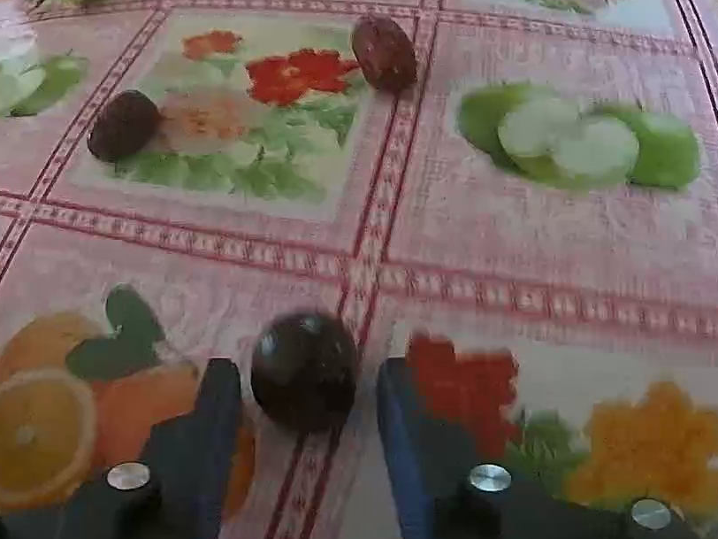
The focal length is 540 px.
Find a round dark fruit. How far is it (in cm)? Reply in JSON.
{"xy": [303, 358], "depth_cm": 11.8}
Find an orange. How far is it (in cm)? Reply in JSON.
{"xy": [33, 438], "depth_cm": 13.2}
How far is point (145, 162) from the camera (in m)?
0.18
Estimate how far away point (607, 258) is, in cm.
13.3
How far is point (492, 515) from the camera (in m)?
0.07
